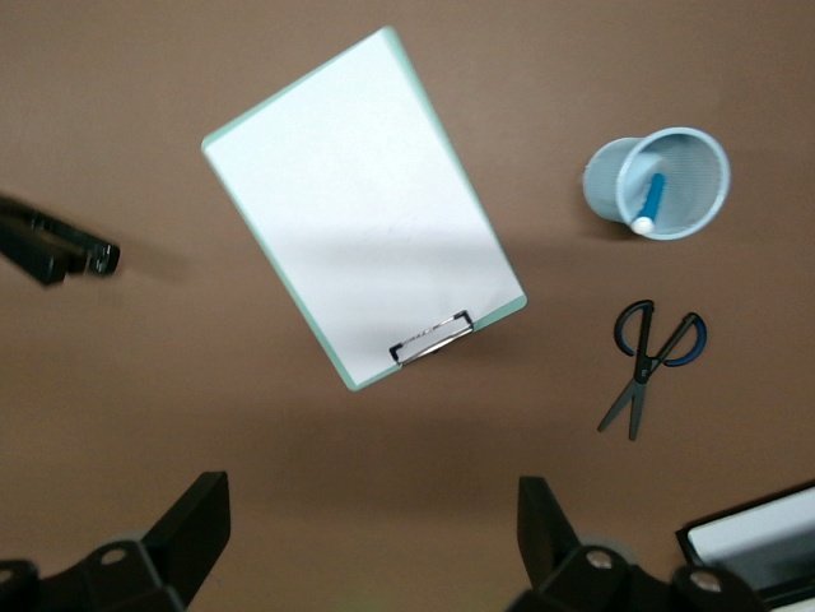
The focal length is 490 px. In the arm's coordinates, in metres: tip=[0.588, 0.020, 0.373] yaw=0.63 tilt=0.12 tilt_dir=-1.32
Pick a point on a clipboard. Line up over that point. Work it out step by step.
Clipboard: at (340, 171)
Spot straight below the gripper: (412, 285)
Gap right in the picture ≈ -0.071 m
Gap up in the picture ≈ 0.118 m
Picture right, in the arm's axes = (cos(yaw), sin(yaw)) = (cos(0.63), sin(0.63)) = (0.808, 0.589)
Picture up, in the arm's axes = (-sin(yaw), cos(yaw)) = (-0.589, 0.808)
Move = gap right * picture right + gap up * picture up = -0.071 * (0.808, 0.589) + 0.118 * (-0.589, 0.808) = (-0.127, 0.054) m
New position = tip + move = (0.588, 0.020) + (-0.127, 0.054) = (0.461, 0.074) m
Length of the move = sqrt((-0.127)^2 + 0.054^2) = 0.138 m
Already lined up (within 0.02 m)? 0.138 >= 0.02, so no
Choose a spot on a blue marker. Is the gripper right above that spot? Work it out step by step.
Blue marker: at (643, 223)
Spot straight below the gripper: (412, 285)
Gap right in the picture ≈ 0.187 m
Gap up in the picture ≈ 0.070 m
Picture right, in the arm's axes = (cos(yaw), sin(yaw)) = (cos(0.63), sin(0.63)) = (0.808, 0.589)
Picture up, in the arm's axes = (-sin(yaw), cos(yaw)) = (-0.589, 0.808)
Move = gap right * picture right + gap up * picture up = 0.187 * (0.808, 0.589) + 0.070 * (-0.589, 0.808) = (0.110, 0.167) m
New position = tip + move = (0.588, 0.020) + (0.110, 0.167) = (0.698, 0.187) m
Length of the move = sqrt(0.110^2 + 0.167^2) = 0.200 m
Lined up (within 0.02 m)? 0.200 >= 0.02, so no
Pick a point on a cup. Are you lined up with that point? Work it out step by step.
Cup: at (689, 162)
Spot straight below the gripper: (412, 285)
Gap right in the picture ≈ 0.246 m
Gap up in the picture ≈ 0.119 m
Picture right, in the arm's axes = (cos(yaw), sin(yaw)) = (cos(0.63), sin(0.63)) = (0.808, 0.589)
Picture up, in the arm's axes = (-sin(yaw), cos(yaw)) = (-0.589, 0.808)
Move = gap right * picture right + gap up * picture up = 0.246 * (0.808, 0.589) + 0.119 * (-0.589, 0.808) = (0.129, 0.241) m
New position = tip + move = (0.588, 0.020) + (0.129, 0.241) = (0.717, 0.261) m
Length of the move = sqrt(0.129^2 + 0.241^2) = 0.273 m
Lined up (within 0.02 m)? 0.273 >= 0.02, so no
